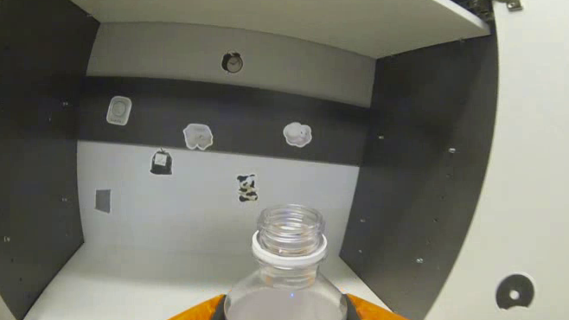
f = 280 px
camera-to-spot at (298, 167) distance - 18.0 inches
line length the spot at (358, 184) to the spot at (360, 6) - 13.1 inches
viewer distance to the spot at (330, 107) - 17.7 inches
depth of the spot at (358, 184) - 18.8 inches
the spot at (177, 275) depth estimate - 14.2 inches
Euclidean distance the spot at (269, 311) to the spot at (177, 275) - 12.9 inches
